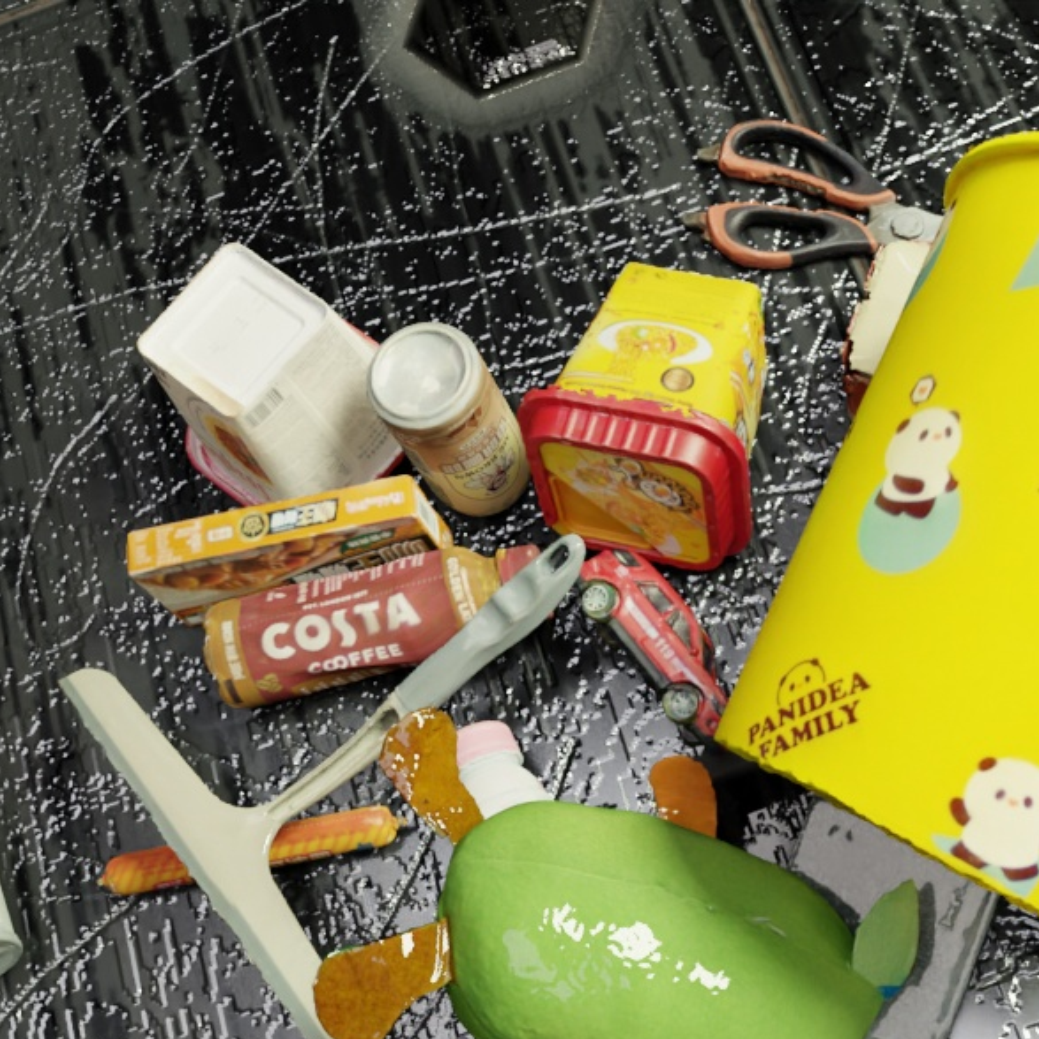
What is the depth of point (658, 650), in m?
0.79
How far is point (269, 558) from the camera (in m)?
0.84
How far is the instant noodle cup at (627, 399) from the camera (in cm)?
82.8
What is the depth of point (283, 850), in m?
0.82
